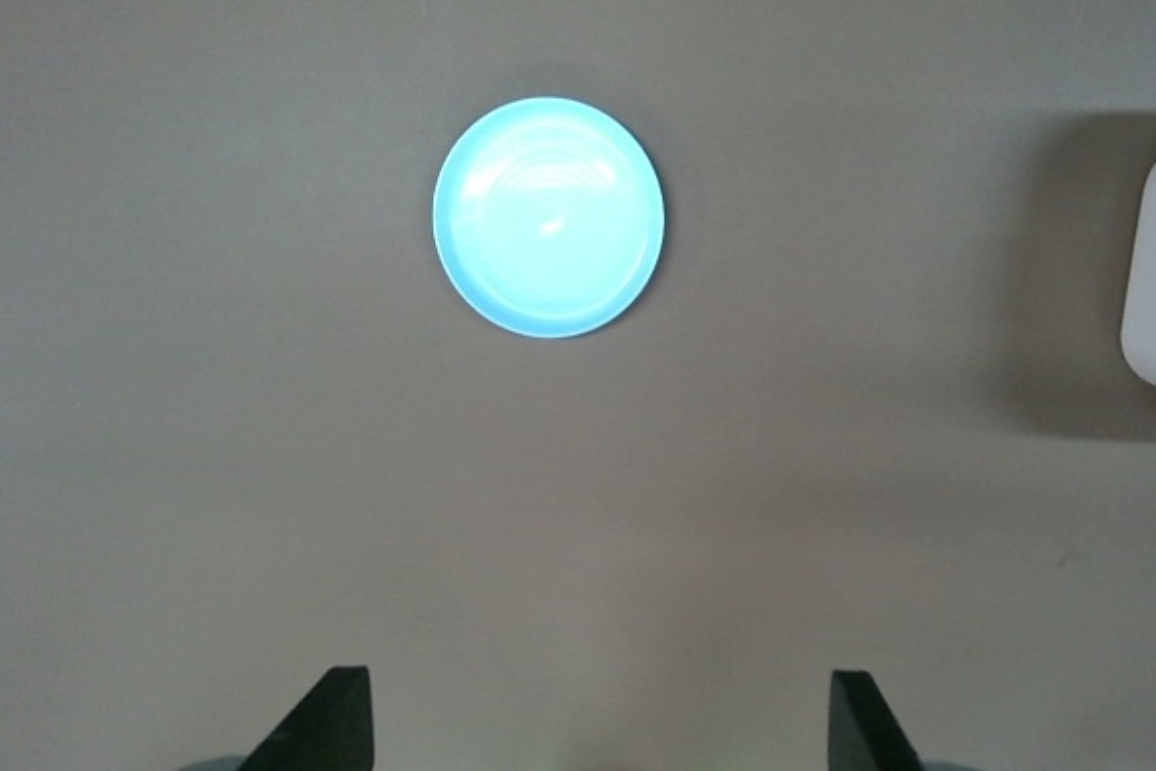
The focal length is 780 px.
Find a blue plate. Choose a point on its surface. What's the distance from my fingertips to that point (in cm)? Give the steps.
Where the fingertips would meet: pixel (599, 714), depth: about 16.4 cm
Blue plate: pixel (546, 201), depth: about 62.4 cm
Ahead = object depth - fingertip depth = 62.4 - 16.4 = 46.0 cm
Right of the fingertips: about -7.1 cm
Down from the fingertips: about -23.8 cm
Straight-line distance = sqrt(ahead^2 + right^2 + down^2) = sqrt(46.0^2 + (-7.1)^2 + (-23.8)^2) = 52.3 cm
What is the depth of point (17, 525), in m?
0.718
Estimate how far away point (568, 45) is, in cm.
60.2
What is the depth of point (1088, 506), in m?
0.660
